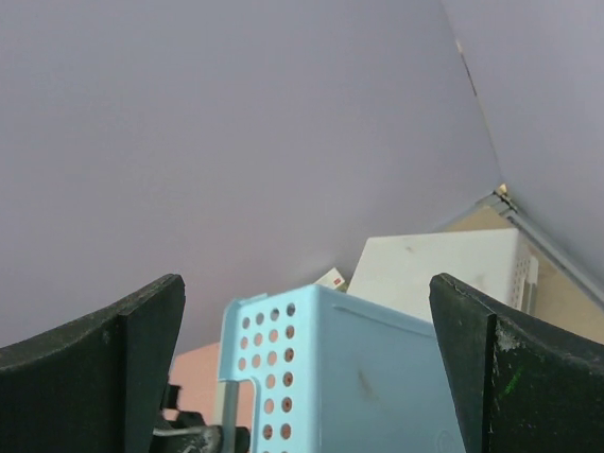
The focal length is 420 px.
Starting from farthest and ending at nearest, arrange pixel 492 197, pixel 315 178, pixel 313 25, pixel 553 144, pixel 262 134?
1. pixel 492 197
2. pixel 315 178
3. pixel 262 134
4. pixel 313 25
5. pixel 553 144

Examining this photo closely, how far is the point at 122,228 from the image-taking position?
2.453ft

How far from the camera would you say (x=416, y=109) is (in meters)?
0.712

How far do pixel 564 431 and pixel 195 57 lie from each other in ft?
2.125

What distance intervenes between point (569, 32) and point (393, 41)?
30.0cm

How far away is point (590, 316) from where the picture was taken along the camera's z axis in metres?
0.560

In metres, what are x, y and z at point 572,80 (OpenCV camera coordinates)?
(0.277, -0.150, 0.421)

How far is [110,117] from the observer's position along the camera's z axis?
0.642 m

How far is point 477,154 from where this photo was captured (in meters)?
0.781

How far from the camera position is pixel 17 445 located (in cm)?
6.9

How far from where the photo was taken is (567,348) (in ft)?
0.252

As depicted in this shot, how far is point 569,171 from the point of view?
534 mm

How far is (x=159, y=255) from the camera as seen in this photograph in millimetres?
790

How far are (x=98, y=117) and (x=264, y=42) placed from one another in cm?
27.6

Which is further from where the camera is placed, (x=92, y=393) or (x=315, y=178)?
(x=315, y=178)

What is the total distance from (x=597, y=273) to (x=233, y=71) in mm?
618

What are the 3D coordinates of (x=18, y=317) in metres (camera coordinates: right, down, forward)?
(-0.559, 0.180, 0.817)

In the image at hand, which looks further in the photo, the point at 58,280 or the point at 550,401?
the point at 58,280

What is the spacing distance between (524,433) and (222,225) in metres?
0.725

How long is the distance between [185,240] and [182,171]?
0.140 metres

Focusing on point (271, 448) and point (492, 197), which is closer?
point (271, 448)

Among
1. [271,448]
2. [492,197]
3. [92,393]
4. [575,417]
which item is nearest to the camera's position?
[575,417]

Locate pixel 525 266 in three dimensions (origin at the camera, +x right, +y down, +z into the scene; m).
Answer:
(0.342, 0.062, 0.625)
